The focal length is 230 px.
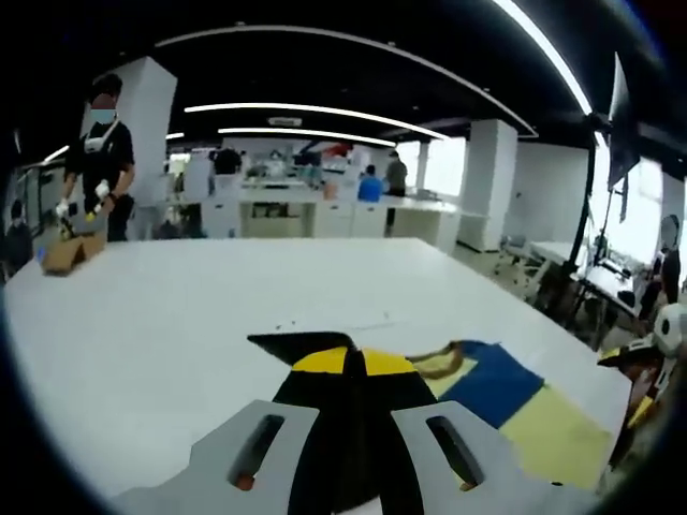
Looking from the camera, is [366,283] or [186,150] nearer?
[366,283]

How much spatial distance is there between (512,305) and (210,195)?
2.438 metres

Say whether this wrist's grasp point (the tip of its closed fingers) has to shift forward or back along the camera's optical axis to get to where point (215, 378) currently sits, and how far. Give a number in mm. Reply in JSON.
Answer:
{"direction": "forward", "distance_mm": 139}

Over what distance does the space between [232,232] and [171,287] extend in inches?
69.41

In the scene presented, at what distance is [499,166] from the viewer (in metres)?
3.103

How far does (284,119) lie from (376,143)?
245.4 cm

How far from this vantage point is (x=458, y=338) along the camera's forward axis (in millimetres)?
419

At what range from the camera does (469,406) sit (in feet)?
0.839

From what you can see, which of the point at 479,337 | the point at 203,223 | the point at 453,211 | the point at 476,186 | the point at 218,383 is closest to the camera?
the point at 218,383

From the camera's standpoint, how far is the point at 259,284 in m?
0.552

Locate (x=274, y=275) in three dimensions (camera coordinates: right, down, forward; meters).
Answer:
(-0.222, 0.061, 0.613)

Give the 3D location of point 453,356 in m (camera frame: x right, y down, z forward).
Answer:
(0.186, 0.191, 0.361)

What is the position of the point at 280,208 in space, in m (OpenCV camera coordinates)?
(-1.512, -0.940, 4.529)

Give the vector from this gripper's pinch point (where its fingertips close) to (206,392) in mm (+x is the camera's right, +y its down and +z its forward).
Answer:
(-211, 151, 109)

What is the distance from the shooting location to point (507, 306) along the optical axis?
54.8cm

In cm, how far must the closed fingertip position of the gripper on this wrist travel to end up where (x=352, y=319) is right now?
35.4

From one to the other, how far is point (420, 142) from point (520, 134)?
274.0cm

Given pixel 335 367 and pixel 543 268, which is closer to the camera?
pixel 335 367

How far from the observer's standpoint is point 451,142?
178.09 inches

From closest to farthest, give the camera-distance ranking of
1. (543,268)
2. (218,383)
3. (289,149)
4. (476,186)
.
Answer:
1. (218,383)
2. (543,268)
3. (476,186)
4. (289,149)

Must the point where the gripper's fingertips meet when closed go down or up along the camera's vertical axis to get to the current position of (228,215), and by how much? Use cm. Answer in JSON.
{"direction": "up", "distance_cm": 43.1}

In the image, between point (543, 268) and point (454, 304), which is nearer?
point (454, 304)

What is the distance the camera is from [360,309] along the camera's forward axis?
506 mm

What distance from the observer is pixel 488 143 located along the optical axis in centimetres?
310.2

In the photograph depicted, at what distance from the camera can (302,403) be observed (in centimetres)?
6.5

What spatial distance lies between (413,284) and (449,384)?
366 millimetres

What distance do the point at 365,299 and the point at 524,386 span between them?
416mm
